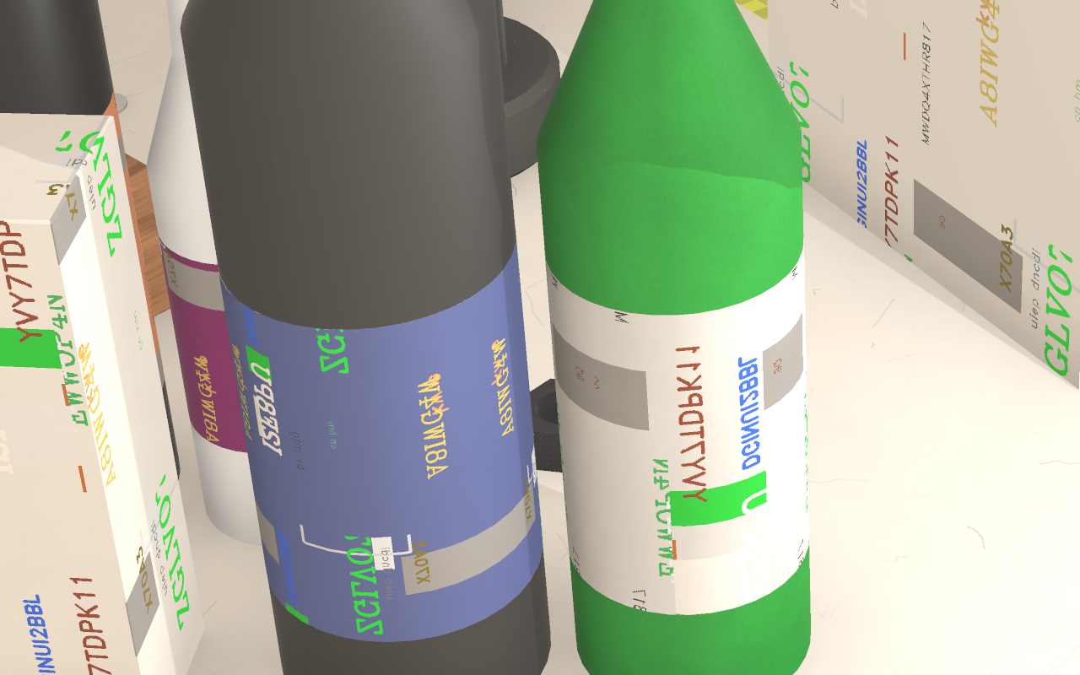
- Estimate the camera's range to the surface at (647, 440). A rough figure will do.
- about 815 mm
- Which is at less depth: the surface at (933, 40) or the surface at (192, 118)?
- the surface at (192, 118)
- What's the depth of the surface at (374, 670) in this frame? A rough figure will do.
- about 857 mm
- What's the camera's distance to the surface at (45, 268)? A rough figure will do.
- about 774 mm
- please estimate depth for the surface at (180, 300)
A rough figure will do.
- about 912 mm
